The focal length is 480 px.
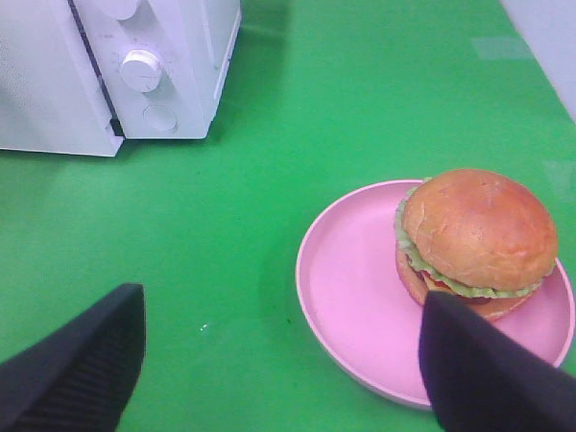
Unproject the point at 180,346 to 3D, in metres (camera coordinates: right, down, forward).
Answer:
(-0.086, 0.103, 0.388)

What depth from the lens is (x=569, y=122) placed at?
521 millimetres

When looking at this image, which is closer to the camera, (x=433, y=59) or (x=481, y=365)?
(x=481, y=365)

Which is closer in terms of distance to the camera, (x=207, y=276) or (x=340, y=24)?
(x=207, y=276)

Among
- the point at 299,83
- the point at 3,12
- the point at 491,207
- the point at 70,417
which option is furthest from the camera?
the point at 299,83

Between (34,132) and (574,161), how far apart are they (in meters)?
0.563

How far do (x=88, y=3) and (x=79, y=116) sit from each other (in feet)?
0.433

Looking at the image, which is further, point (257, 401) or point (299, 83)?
point (299, 83)

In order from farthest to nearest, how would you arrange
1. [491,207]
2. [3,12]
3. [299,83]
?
[299,83] → [3,12] → [491,207]

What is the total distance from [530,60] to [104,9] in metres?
0.494

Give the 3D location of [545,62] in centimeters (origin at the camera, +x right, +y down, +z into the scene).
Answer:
(31.8, -18.9, 59.2)

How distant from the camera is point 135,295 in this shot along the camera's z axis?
11.1 cm

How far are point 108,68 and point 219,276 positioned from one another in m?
0.225

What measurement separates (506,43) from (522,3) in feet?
0.244

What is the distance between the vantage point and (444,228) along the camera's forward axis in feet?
1.102

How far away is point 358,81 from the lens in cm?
59.1

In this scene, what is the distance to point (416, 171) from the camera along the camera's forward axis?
0.490 m

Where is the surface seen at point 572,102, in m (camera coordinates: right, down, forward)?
(0.319, -0.128, 0.540)

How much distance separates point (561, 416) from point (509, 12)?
0.732 m

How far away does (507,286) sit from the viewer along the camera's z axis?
329 mm

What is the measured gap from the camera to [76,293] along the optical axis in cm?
42.8

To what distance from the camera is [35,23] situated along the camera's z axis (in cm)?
42.5

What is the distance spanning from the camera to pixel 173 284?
0.424m
